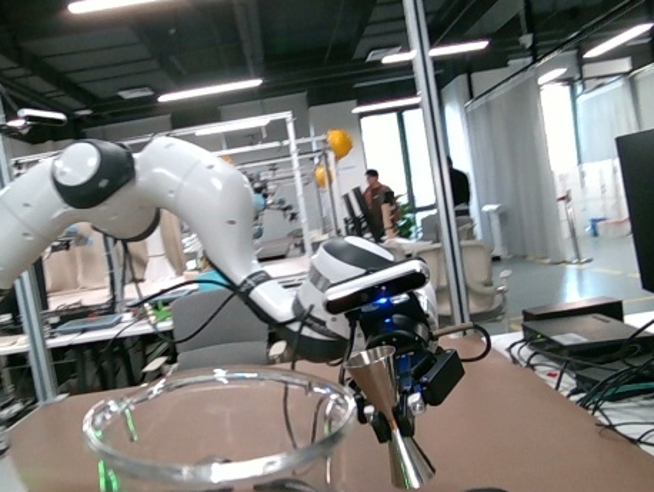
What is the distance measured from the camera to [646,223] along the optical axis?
110.1cm

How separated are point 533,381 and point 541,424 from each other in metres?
0.22

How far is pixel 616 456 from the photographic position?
783 mm

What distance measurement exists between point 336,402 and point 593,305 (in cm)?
148.1

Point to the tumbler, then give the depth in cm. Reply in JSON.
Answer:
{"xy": [219, 488], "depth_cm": 9.3}

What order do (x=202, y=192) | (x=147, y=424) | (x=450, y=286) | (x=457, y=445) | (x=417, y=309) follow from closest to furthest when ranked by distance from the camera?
1. (x=147, y=424)
2. (x=417, y=309)
3. (x=202, y=192)
4. (x=457, y=445)
5. (x=450, y=286)

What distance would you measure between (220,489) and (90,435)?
2.9 cm

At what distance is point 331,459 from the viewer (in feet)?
0.34

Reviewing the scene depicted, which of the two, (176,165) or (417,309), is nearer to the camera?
(417,309)

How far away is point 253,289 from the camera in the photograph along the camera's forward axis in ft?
2.54

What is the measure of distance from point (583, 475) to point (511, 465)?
3.57 inches

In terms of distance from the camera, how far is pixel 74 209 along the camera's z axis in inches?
32.27

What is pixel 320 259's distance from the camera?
72.8cm

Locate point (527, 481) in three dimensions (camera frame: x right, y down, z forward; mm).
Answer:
(267, 314, 748)

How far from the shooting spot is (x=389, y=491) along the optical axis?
76.3cm

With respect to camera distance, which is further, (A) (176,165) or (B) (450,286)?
(B) (450,286)

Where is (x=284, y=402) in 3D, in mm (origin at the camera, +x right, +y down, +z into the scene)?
(-11, 39, 137)

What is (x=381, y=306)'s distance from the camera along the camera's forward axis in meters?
0.64
